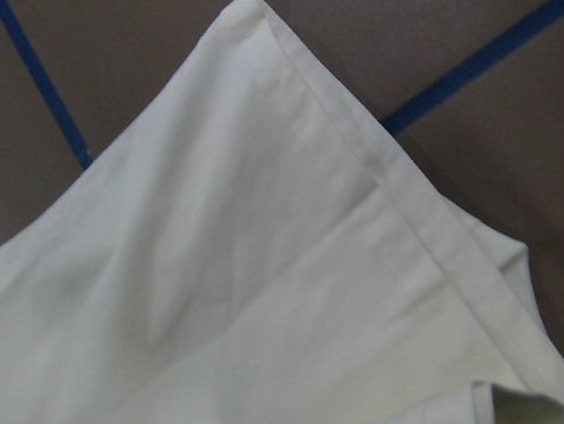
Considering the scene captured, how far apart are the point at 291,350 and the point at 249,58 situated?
0.152 meters

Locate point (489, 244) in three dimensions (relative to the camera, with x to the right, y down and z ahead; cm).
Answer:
(9.5, 1.5, 23.6)

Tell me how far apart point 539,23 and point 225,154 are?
0.160 metres

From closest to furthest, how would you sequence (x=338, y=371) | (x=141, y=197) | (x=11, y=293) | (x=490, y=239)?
(x=490, y=239) < (x=338, y=371) < (x=141, y=197) < (x=11, y=293)

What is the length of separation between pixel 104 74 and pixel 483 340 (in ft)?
0.834

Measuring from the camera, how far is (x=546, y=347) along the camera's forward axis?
224 mm

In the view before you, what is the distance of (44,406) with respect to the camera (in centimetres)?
30.0

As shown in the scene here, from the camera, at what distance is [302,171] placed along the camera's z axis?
0.260m

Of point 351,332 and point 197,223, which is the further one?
point 197,223

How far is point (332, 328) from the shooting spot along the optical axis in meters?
0.254

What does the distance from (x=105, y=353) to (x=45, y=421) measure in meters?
0.057

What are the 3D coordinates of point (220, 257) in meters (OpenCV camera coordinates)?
(-0.032, 0.024, 0.271)

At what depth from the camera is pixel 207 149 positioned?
0.902 ft

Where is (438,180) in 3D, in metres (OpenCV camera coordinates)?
(0.075, -0.015, 0.249)

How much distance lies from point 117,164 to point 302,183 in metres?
0.110

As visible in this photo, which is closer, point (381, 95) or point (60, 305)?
point (381, 95)

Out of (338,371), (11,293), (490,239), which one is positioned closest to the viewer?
(490,239)

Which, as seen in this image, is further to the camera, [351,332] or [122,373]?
[122,373]

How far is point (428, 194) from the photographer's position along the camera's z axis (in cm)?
24.3

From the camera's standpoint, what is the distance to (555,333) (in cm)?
23.0

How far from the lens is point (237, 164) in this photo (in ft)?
0.884

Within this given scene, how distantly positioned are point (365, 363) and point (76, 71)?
240 millimetres

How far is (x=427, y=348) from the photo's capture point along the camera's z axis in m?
0.237
